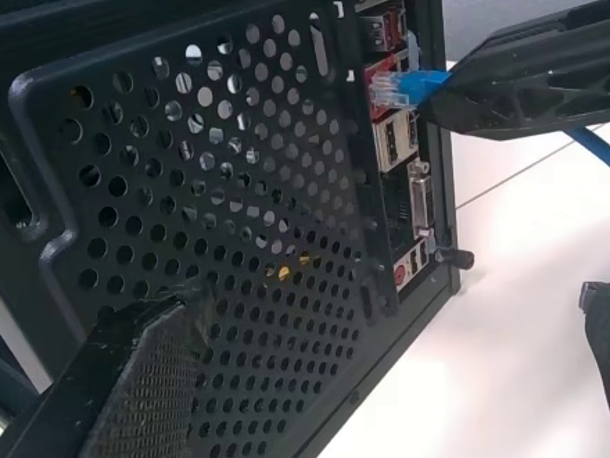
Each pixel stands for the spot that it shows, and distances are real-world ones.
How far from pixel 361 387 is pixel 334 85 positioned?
13.1cm

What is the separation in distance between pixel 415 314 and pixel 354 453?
0.256ft

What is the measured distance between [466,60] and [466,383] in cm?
14.3

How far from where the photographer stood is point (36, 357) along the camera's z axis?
0.13 m

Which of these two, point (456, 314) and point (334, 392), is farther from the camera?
point (456, 314)

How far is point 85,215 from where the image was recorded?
0.13 meters

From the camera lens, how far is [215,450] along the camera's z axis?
0.18 metres

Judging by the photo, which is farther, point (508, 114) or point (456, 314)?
point (456, 314)

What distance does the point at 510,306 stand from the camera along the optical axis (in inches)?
10.92

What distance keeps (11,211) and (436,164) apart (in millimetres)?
188

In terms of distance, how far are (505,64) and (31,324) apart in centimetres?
14.2

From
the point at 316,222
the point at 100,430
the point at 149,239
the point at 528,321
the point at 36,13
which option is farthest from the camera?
the point at 528,321

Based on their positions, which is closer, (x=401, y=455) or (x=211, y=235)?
(x=211, y=235)

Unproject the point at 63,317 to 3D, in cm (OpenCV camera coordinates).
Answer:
(-5.7, 2.1, 13.3)

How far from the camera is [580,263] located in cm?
29.3

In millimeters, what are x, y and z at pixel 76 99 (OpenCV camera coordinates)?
(-51, -29, 129)

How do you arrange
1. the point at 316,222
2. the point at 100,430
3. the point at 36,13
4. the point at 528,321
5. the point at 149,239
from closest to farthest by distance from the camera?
the point at 100,430
the point at 36,13
the point at 149,239
the point at 316,222
the point at 528,321

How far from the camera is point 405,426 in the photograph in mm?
225

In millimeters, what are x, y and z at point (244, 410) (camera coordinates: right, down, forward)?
(-21, 63, 188)

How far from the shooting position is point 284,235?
189 millimetres

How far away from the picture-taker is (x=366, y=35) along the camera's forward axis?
202 millimetres

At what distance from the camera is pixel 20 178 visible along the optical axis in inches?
4.79

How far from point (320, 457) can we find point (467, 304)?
11.7 cm
